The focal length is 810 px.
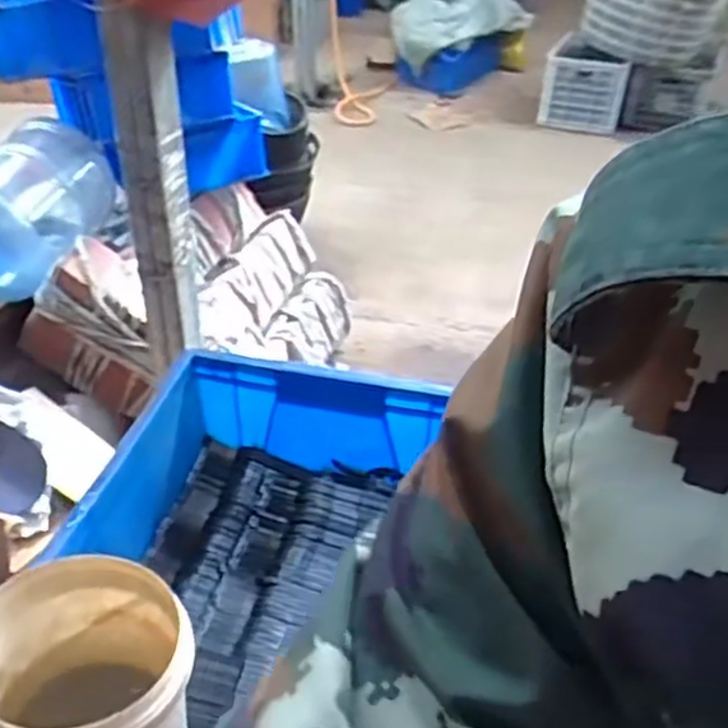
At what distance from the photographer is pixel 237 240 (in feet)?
7.229

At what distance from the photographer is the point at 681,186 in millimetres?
163

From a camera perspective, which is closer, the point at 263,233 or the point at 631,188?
the point at 631,188

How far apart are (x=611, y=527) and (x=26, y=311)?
1.897 meters

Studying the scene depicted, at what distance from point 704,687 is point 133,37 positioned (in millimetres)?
1285

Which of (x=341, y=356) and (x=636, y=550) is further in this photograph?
(x=341, y=356)

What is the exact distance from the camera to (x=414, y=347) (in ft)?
8.547

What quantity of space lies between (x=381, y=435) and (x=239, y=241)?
4.620ft

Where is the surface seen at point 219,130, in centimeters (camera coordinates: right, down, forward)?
(-36.1, -57.5, 205.4)

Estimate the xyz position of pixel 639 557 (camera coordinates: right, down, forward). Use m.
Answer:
(0.051, 0.037, 0.154)

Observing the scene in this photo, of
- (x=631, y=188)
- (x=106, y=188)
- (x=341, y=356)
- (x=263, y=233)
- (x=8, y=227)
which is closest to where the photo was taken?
(x=631, y=188)

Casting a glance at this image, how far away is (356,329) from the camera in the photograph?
2.750m

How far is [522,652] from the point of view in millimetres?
179

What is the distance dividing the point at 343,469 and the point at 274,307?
128.4cm

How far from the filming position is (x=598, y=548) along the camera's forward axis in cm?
15.9

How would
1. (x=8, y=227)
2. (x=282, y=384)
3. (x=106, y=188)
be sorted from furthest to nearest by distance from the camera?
(x=106, y=188), (x=8, y=227), (x=282, y=384)

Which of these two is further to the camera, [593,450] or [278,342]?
[278,342]

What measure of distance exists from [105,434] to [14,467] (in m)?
0.270

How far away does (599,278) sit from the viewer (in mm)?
163

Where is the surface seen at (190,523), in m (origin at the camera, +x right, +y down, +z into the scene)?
(-0.194, 0.178, 0.882)

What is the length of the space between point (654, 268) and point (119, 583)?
0.554 metres

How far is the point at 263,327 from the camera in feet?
6.962

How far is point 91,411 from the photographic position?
70.86 inches
